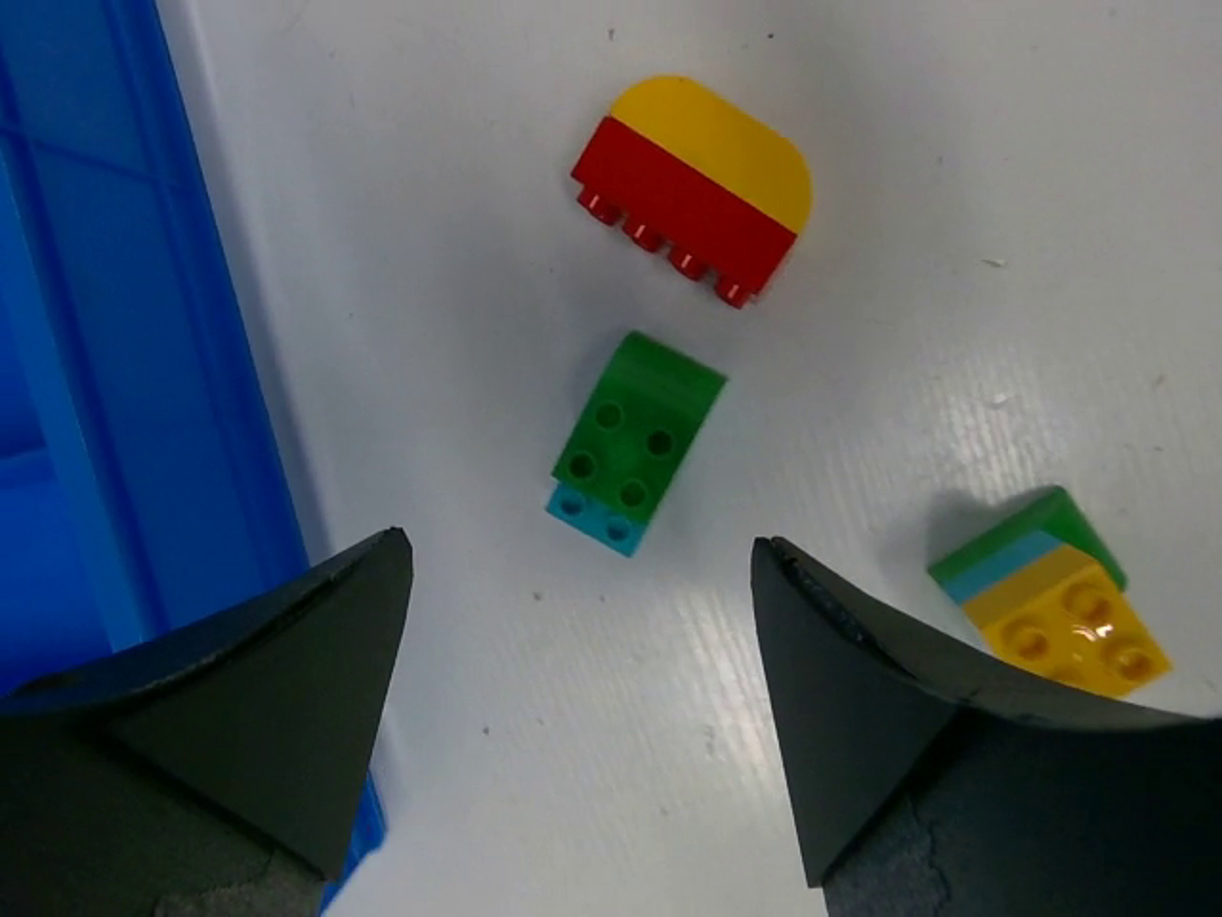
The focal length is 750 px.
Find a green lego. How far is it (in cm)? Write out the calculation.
Pixel: (646, 409)
Endpoints: (600, 499), (677, 352)
Size in the image = √((677 - 600)² + (499 - 352)²) = 166 px
Physical size ≈ 4.9 cm
Distance = focal length × physical size / size in the image = 750 × 4.9 / 166 = 22.1 cm
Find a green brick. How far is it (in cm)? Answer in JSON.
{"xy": [1054, 514], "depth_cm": 21.5}
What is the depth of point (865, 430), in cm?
23.3
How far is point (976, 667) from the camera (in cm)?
8.5
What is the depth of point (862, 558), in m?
0.239
